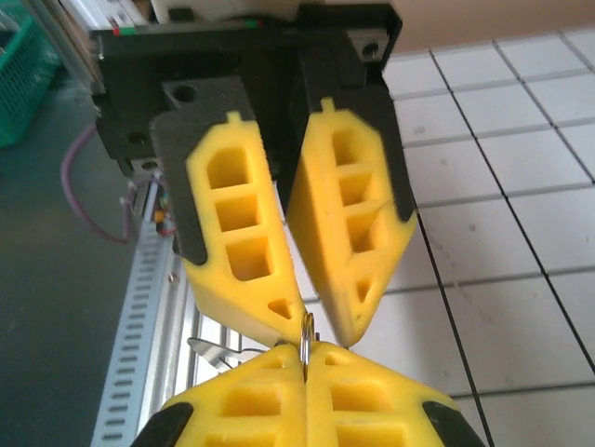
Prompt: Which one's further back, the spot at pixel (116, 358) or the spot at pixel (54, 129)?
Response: the spot at pixel (54, 129)

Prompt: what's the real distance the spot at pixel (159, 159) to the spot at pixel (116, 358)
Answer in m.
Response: 0.336 meters

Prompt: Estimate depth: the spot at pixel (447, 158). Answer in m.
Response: 0.453 meters

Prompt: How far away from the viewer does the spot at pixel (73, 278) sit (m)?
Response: 0.416 meters

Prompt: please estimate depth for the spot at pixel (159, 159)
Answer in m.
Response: 0.089 meters

